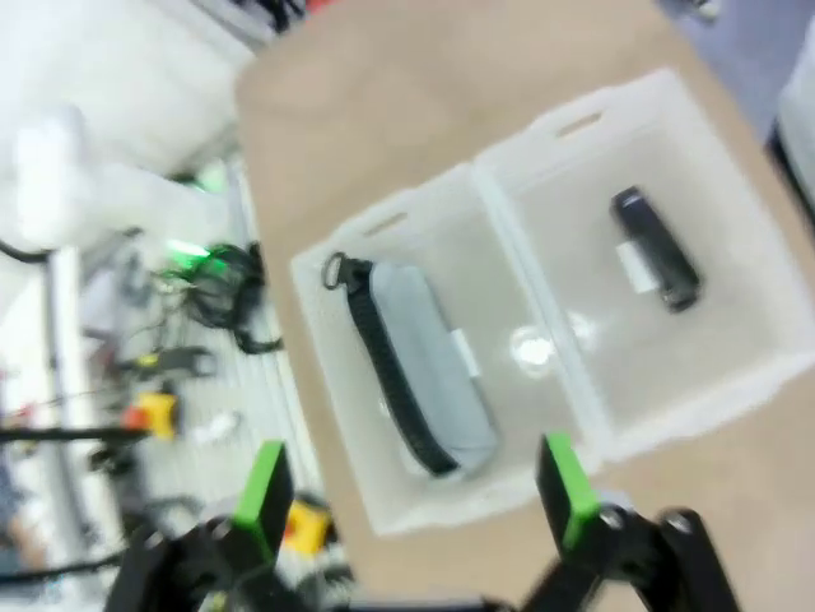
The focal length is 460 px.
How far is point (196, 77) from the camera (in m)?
1.503
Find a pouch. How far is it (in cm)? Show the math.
Pixel: (427, 370)
Endpoints: (363, 260), (471, 471)
Size in the image = sqrt((471 - 363)^2 + (471 - 260)^2) = 237 px
Real size ≈ 21.5 cm
Distance = focal length * real size / size in the image = 460 * 21.5 / 237 = 41.7 cm
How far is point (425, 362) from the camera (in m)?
0.442
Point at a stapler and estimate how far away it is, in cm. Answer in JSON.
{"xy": [656, 249], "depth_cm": 35.1}
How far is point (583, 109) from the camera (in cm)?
36.6
